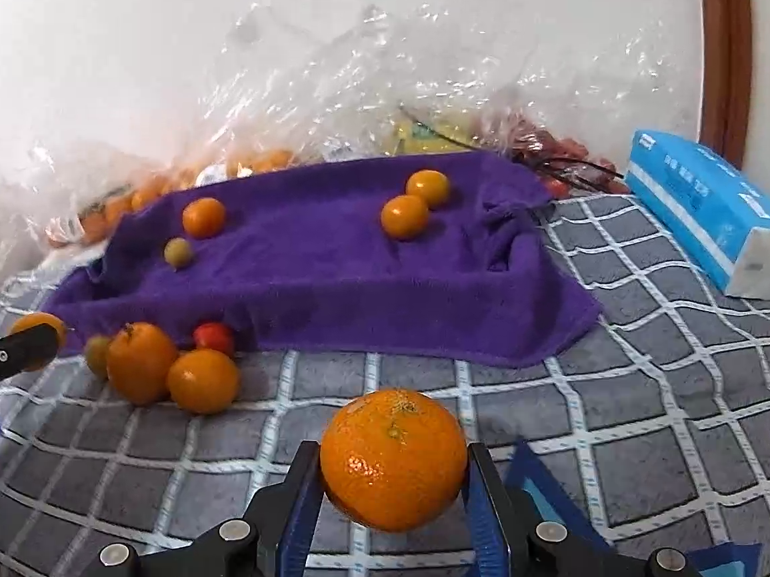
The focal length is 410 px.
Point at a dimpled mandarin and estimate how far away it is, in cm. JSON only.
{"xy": [394, 459], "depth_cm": 10.0}
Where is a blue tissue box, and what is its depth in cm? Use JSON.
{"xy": [713, 222], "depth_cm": 19.5}
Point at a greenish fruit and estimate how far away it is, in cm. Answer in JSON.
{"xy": [179, 252], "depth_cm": 28.9}
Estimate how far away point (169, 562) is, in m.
0.068
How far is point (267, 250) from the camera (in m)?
0.297
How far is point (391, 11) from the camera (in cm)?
35.7
